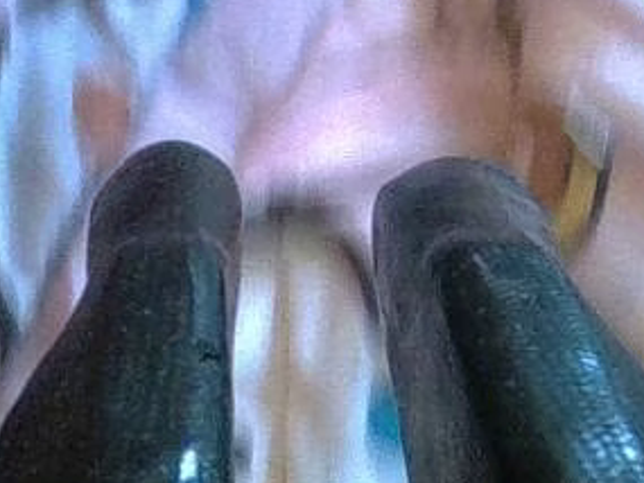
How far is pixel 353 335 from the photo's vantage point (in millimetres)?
305

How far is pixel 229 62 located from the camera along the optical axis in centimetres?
34.9

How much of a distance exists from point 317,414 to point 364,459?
0.066 feet

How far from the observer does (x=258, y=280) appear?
311 millimetres

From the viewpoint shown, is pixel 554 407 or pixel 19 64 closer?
pixel 554 407

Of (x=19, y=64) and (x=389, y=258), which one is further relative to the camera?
(x=19, y=64)

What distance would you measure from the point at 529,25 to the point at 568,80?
28 mm

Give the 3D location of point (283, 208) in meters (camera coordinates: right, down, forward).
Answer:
(-0.014, -0.012, 0.318)

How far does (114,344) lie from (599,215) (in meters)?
0.28

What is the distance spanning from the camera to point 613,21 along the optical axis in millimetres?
329

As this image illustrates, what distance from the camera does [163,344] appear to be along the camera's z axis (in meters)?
0.07

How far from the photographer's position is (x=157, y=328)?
0.07m

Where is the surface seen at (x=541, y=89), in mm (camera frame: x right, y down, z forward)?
(78, -55, 331)

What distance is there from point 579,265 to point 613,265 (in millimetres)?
11

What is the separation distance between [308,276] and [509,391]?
0.25m

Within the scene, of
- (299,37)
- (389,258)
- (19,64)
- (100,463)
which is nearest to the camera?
(100,463)

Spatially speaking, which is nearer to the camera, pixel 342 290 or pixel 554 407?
pixel 554 407

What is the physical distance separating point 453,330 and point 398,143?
0.27 m

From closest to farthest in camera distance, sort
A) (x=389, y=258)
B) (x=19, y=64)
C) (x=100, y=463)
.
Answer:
(x=100, y=463)
(x=389, y=258)
(x=19, y=64)

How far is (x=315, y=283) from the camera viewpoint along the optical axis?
31.0 centimetres

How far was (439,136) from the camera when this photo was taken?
1.119ft

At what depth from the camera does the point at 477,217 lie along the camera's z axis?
0.267ft

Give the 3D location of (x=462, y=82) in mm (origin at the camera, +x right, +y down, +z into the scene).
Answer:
(53, -61, 352)
